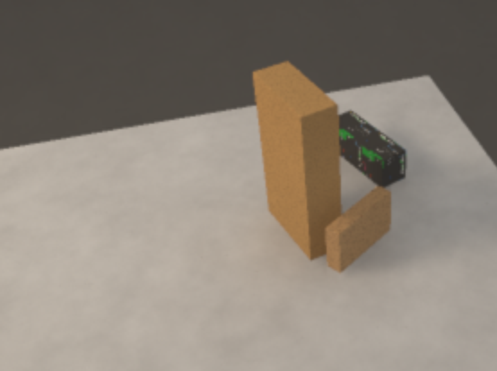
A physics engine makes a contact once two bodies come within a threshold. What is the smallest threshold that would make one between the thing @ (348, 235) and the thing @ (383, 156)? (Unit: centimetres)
6.8
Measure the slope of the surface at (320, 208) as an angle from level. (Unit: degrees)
90
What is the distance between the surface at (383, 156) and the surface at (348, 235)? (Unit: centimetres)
15.7
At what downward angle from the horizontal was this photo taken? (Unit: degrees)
37
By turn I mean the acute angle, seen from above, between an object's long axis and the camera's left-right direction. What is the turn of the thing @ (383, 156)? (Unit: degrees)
60
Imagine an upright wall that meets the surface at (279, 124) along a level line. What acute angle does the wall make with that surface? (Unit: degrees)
0
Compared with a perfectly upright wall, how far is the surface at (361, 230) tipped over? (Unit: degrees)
1
